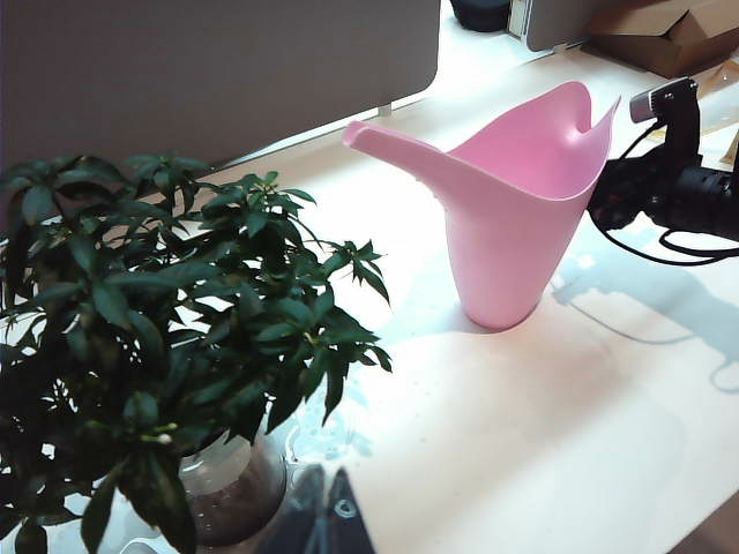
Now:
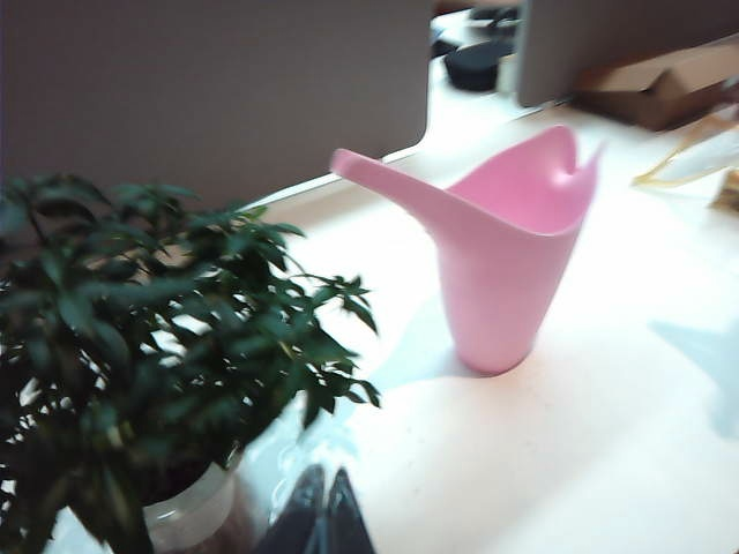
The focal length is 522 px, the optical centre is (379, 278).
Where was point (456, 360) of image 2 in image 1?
[463, 316]
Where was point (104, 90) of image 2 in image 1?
[104, 37]
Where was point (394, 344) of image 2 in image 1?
[402, 299]
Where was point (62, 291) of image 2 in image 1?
[95, 282]
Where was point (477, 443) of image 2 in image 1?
[481, 397]
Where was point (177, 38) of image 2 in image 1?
out of view
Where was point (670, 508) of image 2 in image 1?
[663, 460]
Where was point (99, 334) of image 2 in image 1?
[134, 325]
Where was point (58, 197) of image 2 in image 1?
[78, 180]
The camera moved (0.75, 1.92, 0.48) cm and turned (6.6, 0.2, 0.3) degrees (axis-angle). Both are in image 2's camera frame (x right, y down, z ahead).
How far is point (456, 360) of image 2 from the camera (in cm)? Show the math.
Match in image 1: (463, 316)
Lens distortion: small
Without the rotation = (463, 316) rotated by (-6.6, -0.2, -0.3) degrees = (463, 377)
Shift in y = 377 − 360 = 17 px
Pixels from centre = 377 − 278 = 99 px
Depth = (focal length × move down − pixels from centre × move ahead) ÷ shift = (522 × 1.92 − 99 × 0.48) ÷ 17 = (1002.24 − 47.52) ÷ 17 = 954.72 ÷ 17 = 56.2 cm
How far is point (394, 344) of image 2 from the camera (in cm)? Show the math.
Match in image 1: (402, 299)
Lens distortion: small
Without the rotation = (402, 299) rotated by (-6.6, -0.2, -0.3) degrees = (401, 360)
Shift in y = 360 − 344 = 16 px
Pixels from centre = 360 − 278 = 82 px
Depth = (focal length × move down − pixels from centre × move ahead) ÷ shift = (522 × 1.92 − 82 × 0.48) ÷ 16 = (1002.24 − 39.36) ÷ 16 = 962.88 ÷ 16 = 60.2 cm
